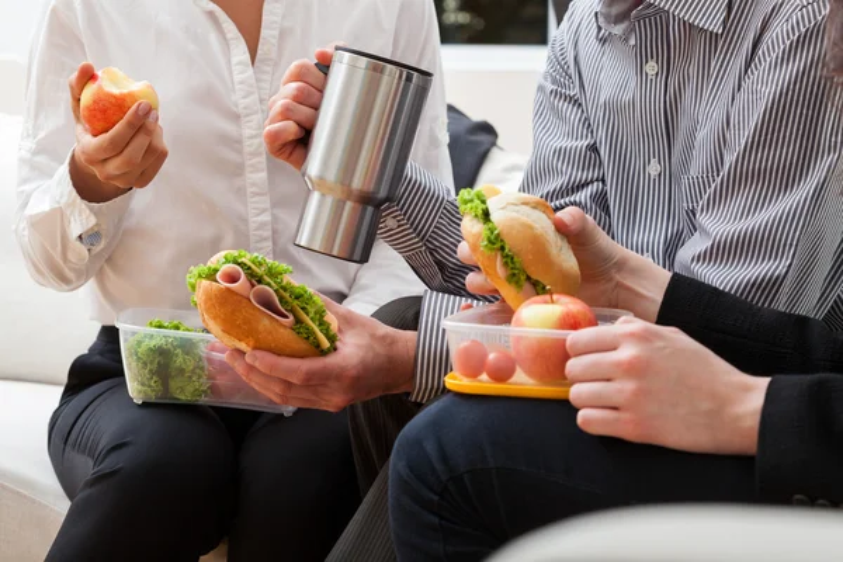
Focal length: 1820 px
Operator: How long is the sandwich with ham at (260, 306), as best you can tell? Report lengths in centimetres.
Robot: Roughly 14 cm
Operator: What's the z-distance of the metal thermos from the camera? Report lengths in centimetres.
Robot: Roughly 156 cm
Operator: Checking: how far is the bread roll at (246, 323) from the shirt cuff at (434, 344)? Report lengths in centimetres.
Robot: Roughly 16 cm
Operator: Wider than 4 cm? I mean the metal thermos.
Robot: Yes
